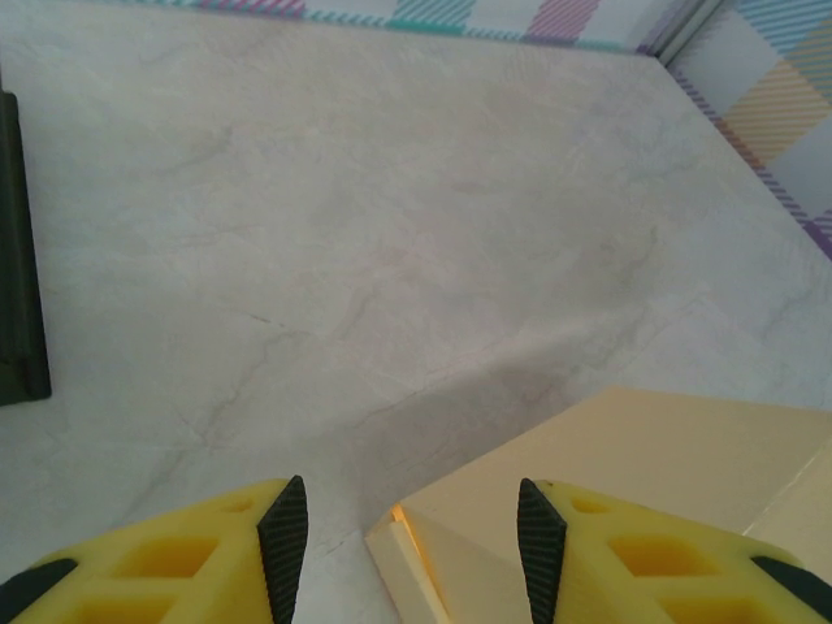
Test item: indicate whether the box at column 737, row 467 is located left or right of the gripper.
Right.
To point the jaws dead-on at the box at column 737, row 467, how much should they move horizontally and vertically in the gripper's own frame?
Right 11.1 centimeters, down 5.0 centimeters.
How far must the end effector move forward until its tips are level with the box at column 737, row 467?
6.3 centimeters.
